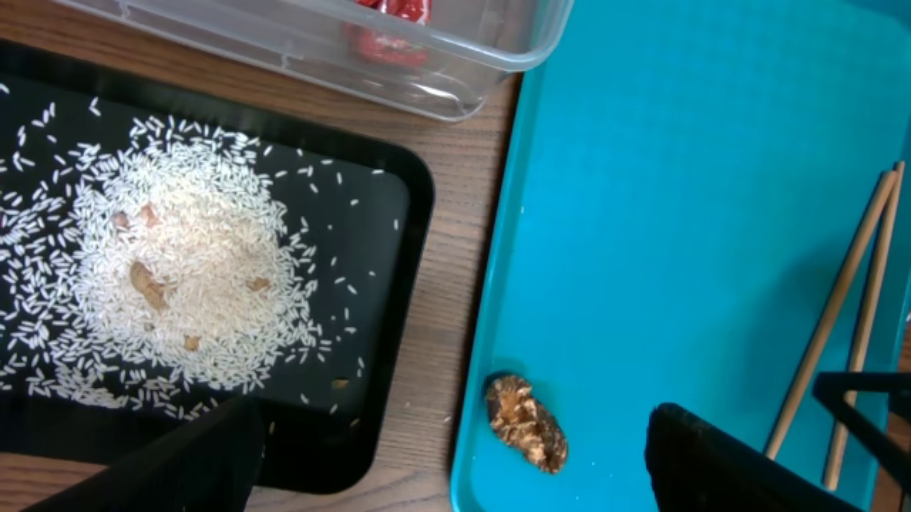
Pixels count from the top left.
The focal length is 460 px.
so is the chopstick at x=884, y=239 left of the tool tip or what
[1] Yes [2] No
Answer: [2] No
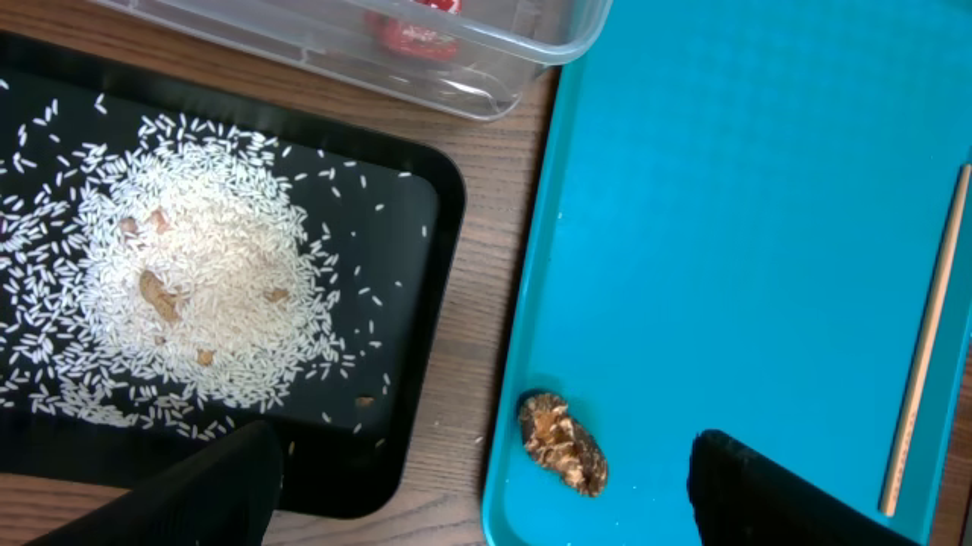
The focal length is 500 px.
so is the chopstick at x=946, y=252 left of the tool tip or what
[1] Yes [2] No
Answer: [2] No
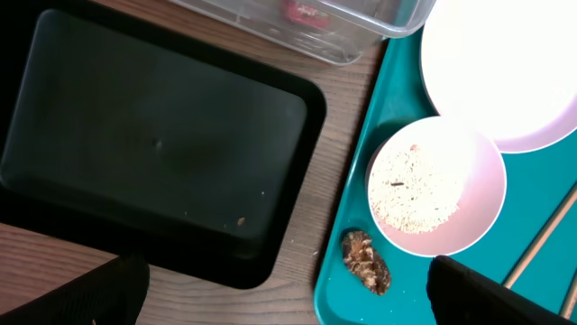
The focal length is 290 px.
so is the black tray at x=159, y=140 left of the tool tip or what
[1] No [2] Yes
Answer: [2] Yes
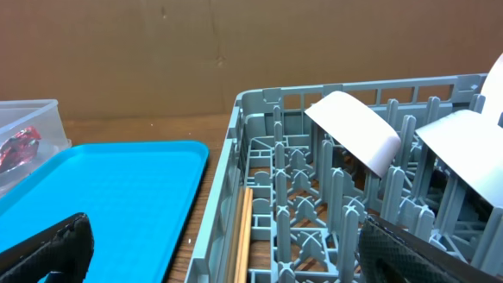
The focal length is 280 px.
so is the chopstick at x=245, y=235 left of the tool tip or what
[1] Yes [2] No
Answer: [2] No
